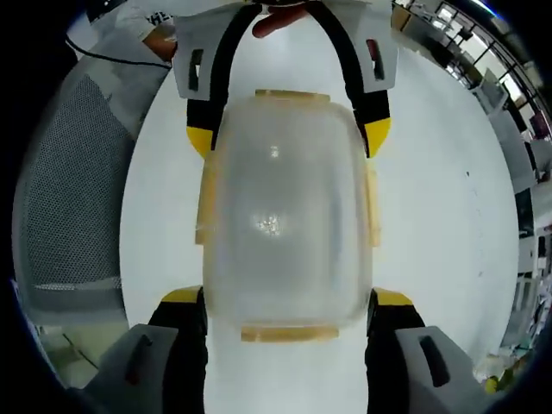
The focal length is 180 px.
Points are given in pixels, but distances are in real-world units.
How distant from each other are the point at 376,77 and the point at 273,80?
0.191 m

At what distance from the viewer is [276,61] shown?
22.6cm

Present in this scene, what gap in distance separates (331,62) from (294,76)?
0.094 metres

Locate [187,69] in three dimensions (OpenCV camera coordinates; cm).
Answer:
(-5.3, -7.8, 6.8)

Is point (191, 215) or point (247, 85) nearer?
point (191, 215)

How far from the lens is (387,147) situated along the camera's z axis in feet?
0.676

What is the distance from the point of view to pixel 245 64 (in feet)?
0.729

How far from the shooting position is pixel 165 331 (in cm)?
5.2

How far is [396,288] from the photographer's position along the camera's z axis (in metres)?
0.171

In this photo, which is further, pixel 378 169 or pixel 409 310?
pixel 378 169

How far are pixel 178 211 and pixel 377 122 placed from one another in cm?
19.6

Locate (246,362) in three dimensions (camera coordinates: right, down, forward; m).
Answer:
(-0.040, 0.165, 0.145)

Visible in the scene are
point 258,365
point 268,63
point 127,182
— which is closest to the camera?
point 258,365

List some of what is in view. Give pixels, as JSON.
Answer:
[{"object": "container", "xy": [285, 216]}, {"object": "chair", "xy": [69, 216]}, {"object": "latch", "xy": [289, 332]}]

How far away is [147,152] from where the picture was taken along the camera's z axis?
0.184m

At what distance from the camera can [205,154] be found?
12.7 cm

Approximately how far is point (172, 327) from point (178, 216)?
0.138 m

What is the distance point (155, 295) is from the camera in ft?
0.499
